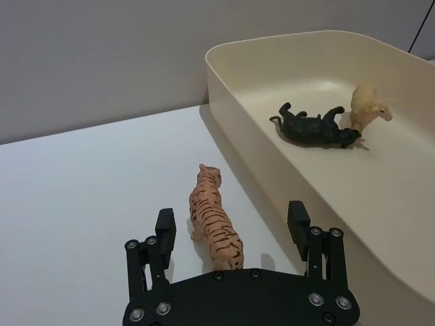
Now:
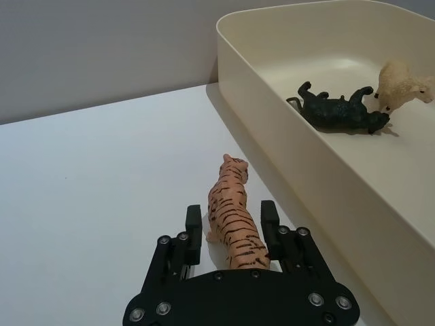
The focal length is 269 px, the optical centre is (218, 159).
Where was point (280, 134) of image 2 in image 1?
[255, 148]
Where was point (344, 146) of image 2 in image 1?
[318, 159]
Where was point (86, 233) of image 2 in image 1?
[89, 233]
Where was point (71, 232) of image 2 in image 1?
[76, 232]
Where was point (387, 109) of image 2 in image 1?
[359, 125]
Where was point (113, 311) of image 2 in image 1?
[109, 296]
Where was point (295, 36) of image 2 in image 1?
[278, 62]
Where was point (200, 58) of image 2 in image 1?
[192, 83]
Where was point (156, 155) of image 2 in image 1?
[152, 168]
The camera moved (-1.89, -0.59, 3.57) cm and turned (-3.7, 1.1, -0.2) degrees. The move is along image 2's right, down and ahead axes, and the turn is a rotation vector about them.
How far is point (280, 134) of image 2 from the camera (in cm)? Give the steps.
Match in image 1: (255, 148)
Lens distortion: small
With the camera's turn undone = (255, 148) rotated by (3.7, -1.1, 0.2) degrees = (250, 131)
Disparity in x = 250 - 280 = -30 px
Pixels from centre = 250 - 218 = 32 px
Depth = (focal length * move right - pixels from centre * move ahead) / disparity = (269 * (-1.89) - 32 * 3.57) / (-30) = (-508.41 - 114.24) / (-30) = -622.65 / (-30) = 20.8 cm
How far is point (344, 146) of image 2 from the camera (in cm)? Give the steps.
Match in image 1: (318, 159)
Lens distortion: small
With the camera's turn undone = (318, 159) rotated by (3.7, -1.1, 0.2) degrees = (312, 142)
Disparity in x = 312 - 344 = -32 px
Pixels from centre = 312 - 218 = 94 px
Depth = (focal length * move right - pixels from centre * move ahead) / disparity = (269 * (-1.89) - 94 * 3.57) / (-32) = (-508.41 - 335.58) / (-32) = -843.99 / (-32) = 26.4 cm
